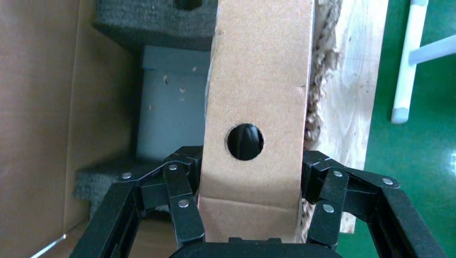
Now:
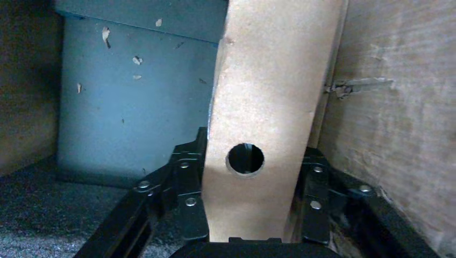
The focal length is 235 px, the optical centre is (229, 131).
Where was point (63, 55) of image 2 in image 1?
[142, 90]
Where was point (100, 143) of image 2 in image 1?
[161, 140]
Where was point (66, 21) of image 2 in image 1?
[145, 72]
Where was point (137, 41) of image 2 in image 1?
[182, 79]
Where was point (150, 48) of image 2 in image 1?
[189, 83]
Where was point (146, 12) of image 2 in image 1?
[187, 63]
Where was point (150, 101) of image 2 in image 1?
[189, 113]
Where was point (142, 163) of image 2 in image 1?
hidden
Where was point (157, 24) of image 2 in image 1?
[194, 69]
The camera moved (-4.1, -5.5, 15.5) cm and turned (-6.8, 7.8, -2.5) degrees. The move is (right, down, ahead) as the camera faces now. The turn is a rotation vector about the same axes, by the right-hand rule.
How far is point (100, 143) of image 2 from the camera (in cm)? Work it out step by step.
In image 1: (161, 140)
Lens distortion: small
With the camera's turn undone = (161, 140) rotated by (6.8, -7.8, 2.5) degrees = (125, 108)
Parallax in y = 108 - 143 = -35 px
Pixels from centre = 108 - 131 = -23 px
Depth = (focal length * move down - pixels from centre * move ahead) / parallax = (235 * (-5.5) - (-23) * 15.5) / (-35) = (-1292.5 - (-356.5)) / (-35) = -936 / (-35) = 26.7 cm
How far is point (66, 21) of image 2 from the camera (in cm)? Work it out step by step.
In image 1: (145, 72)
Lens distortion: small
With the camera's turn undone = (145, 72) rotated by (6.8, -7.8, 2.5) degrees = (106, 32)
Parallax in x = 106 - 66 = 40 px
Pixels from centre = 106 - 229 = -123 px
Depth = (focal length * move right - pixels from centre * move ahead) / parallax = (235 * (-4.1) - (-123) * 15.5) / 40 = (-963.5 - (-1906.5)) / 40 = 943 / 40 = 23.6 cm
